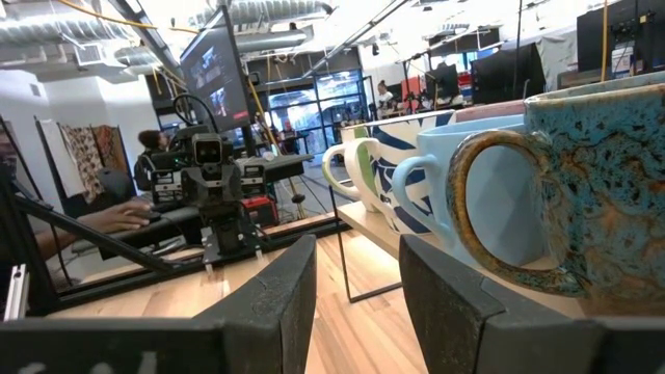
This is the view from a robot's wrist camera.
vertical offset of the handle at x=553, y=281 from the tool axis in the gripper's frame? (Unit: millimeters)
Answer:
Down: 36 millimeters.
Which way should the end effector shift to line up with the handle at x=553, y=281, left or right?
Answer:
Right.
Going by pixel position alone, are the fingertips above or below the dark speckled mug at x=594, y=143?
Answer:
Below.
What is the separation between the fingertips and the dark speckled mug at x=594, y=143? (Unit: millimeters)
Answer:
95 millimeters.
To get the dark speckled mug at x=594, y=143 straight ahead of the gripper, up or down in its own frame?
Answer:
Up.
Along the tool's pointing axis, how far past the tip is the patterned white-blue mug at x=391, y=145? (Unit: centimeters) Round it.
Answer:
19 centimeters.
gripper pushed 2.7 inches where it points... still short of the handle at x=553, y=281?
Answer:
Nope.
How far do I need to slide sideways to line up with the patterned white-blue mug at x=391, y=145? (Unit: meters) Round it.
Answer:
Right: 0.04 meters.
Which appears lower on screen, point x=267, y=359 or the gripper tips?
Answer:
Point x=267, y=359.
